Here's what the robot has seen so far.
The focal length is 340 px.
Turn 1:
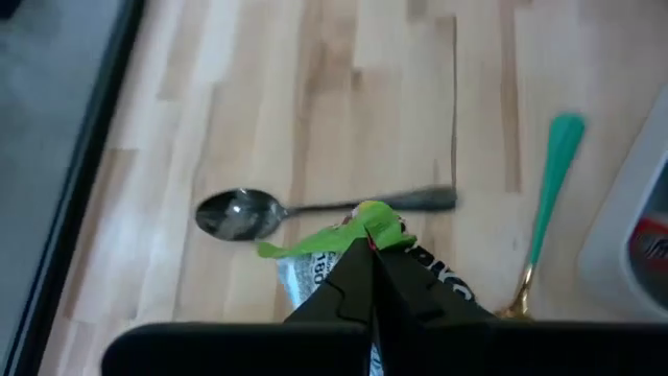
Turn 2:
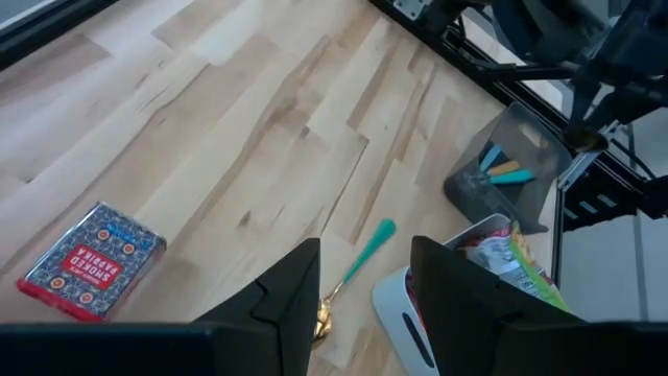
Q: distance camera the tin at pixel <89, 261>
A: 10.4 in
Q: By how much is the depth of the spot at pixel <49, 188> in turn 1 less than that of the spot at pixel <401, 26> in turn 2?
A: 10.7 in
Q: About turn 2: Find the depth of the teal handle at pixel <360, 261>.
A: 16.0 in
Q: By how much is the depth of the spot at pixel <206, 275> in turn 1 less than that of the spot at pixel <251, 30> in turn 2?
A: 7.5 in
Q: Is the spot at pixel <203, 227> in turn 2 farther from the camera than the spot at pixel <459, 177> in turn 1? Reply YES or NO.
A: YES
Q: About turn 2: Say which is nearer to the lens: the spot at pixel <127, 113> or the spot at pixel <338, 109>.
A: the spot at pixel <127, 113>
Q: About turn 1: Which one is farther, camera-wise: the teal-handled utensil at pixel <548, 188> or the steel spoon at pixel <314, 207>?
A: the steel spoon
